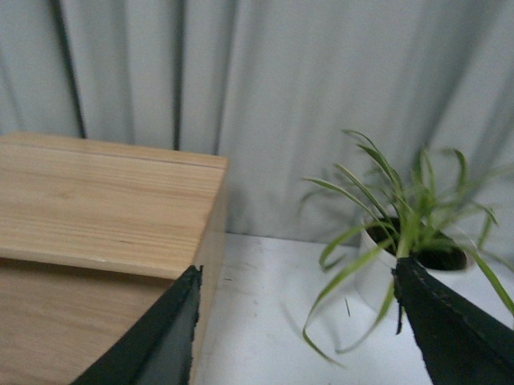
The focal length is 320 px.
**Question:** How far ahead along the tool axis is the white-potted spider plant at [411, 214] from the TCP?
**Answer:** 12.7 inches

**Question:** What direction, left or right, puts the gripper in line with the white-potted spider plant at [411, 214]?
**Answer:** right

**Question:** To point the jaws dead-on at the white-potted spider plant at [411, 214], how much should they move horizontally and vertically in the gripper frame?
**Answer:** right: 8.7 inches, down: 7.5 inches

